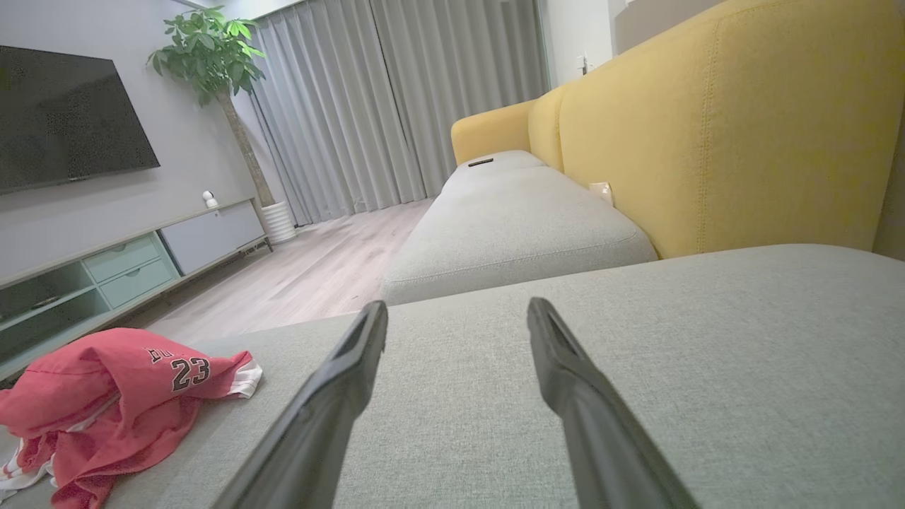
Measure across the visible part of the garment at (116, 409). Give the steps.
Physical size ≈ 12.3 cm
Endpoints: (69, 345), (157, 464)
Apparent size = sqrt((157 - 69)^2 + (464 - 345)^2) = 148 px
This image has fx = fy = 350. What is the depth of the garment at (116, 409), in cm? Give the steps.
Depth = focal length * physical size / apparent size = 350 * 12.3 / 148 = 29.1 cm
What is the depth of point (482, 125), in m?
2.75
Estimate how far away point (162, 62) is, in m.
2.58
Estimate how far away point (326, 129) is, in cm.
370.9
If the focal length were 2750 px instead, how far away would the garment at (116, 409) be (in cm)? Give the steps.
Depth = focal length * physical size / apparent size = 2750 * 12.3 / 148 = 228.5 cm
